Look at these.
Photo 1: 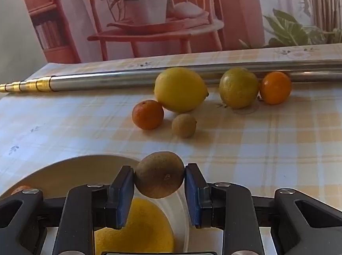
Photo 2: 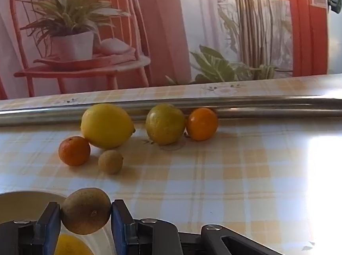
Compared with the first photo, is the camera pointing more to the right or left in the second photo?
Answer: right
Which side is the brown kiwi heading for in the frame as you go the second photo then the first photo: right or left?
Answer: right
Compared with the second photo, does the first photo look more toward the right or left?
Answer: left
